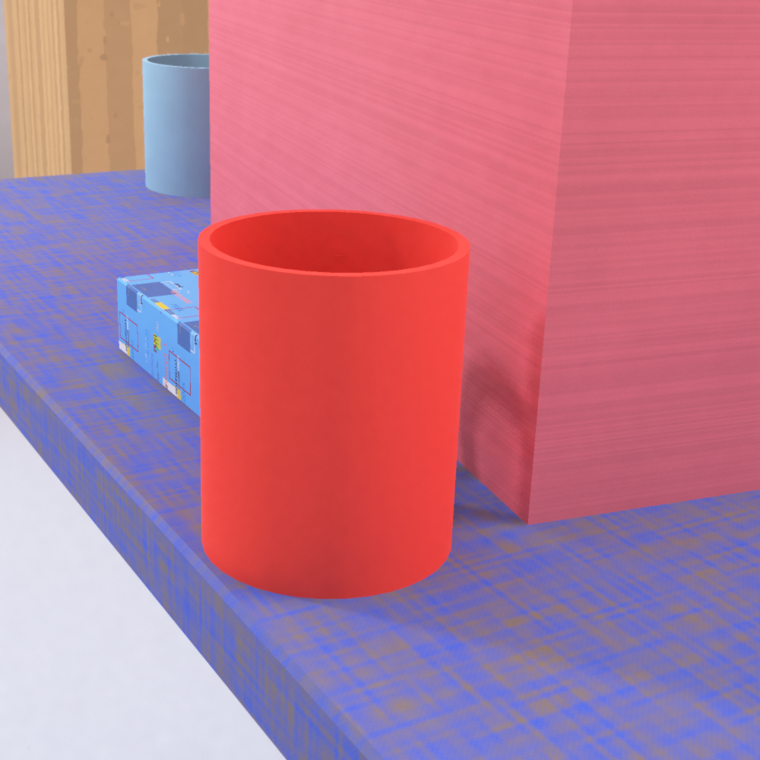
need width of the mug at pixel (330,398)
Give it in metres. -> about 0.070 meters
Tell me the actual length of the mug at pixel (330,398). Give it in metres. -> about 0.114 meters
